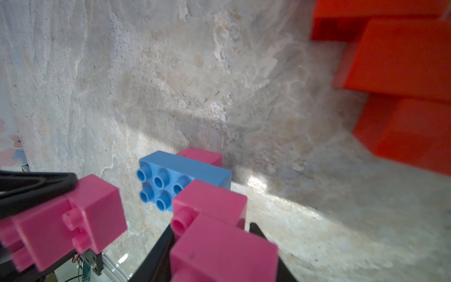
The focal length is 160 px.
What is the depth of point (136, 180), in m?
0.190
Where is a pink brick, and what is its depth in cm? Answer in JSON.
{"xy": [216, 253], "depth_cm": 5.4}
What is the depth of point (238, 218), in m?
0.066
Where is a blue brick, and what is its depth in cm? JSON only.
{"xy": [166, 171], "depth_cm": 10.1}
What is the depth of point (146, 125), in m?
0.156
